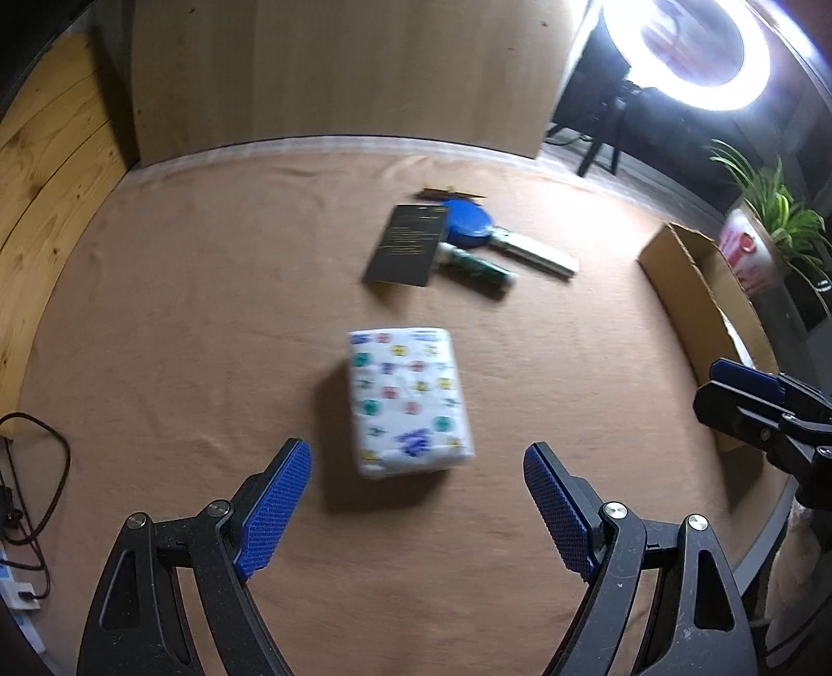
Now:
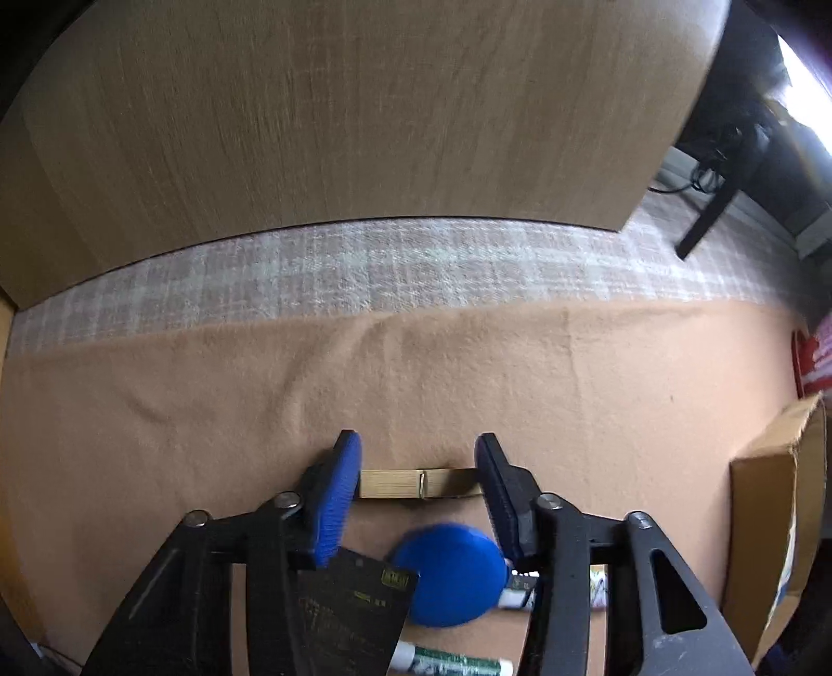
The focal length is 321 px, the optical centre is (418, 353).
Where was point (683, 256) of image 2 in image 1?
[581, 176]
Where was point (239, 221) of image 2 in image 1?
[359, 128]
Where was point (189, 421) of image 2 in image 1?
[338, 174]
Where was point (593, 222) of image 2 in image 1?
[518, 151]
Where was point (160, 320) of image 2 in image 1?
[315, 151]
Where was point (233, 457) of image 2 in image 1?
[363, 182]
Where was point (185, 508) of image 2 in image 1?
[330, 197]
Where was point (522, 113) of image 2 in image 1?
[480, 99]
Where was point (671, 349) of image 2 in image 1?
[567, 195]
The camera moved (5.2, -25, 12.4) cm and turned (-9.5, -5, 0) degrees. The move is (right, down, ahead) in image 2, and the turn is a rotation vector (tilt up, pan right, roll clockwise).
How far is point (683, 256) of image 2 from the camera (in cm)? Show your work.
Match in image 1: (581, 176)
Lens distortion: too large to triangulate
Depth by eye ≈ 19.6 cm
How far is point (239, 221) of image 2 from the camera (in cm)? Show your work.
Match in image 1: (359, 128)
Lens distortion: too large to triangulate
Depth by eye ≈ 14.5 cm
